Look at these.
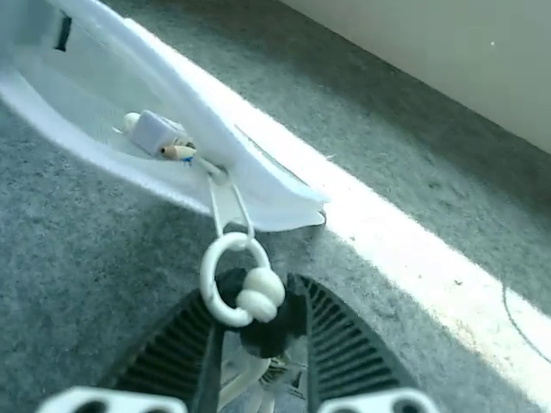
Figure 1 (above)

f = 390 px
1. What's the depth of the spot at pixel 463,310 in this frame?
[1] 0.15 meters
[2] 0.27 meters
[2]
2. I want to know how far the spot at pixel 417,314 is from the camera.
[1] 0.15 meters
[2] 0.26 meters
[2]
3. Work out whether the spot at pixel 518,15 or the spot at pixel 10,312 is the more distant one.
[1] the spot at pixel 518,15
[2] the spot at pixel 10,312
[1]
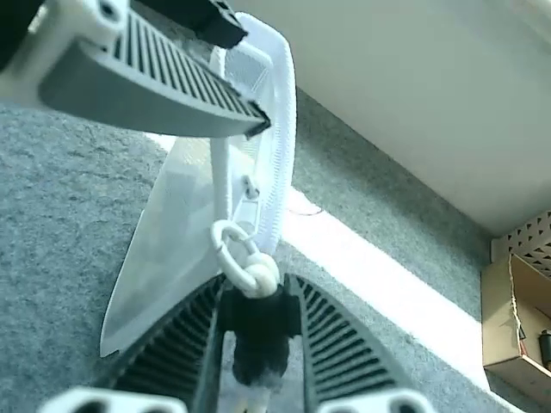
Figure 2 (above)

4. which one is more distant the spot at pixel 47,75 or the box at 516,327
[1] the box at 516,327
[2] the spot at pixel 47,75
[1]
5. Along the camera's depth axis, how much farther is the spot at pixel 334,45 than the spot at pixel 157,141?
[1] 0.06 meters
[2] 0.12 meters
[2]
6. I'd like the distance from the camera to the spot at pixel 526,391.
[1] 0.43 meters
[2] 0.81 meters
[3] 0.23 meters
[1]
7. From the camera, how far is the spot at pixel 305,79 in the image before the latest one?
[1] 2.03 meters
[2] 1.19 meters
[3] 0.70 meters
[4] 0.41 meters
[4]
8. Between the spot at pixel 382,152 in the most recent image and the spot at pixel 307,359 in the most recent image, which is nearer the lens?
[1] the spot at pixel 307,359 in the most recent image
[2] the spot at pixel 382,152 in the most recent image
[1]
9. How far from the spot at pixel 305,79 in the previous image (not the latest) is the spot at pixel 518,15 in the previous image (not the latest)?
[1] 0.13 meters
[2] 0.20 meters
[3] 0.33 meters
[2]
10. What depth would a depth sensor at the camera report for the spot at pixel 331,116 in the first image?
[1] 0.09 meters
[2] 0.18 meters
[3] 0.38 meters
[3]
